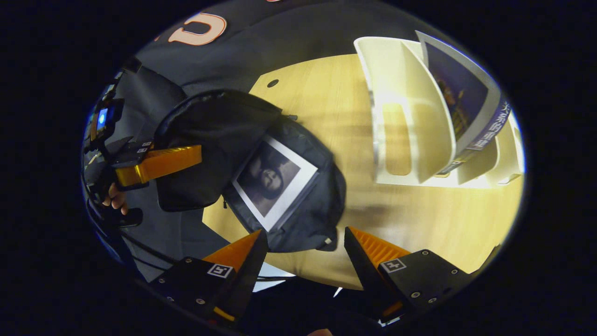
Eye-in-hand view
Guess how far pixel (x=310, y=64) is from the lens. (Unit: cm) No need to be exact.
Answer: 43 cm
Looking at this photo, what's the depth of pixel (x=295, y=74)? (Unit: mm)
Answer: 448 mm
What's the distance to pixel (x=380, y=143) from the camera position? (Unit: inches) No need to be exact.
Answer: 9 in
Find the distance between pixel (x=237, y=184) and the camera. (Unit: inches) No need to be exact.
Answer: 13 in
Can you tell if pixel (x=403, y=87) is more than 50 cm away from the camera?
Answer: no
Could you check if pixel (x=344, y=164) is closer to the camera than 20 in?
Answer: yes
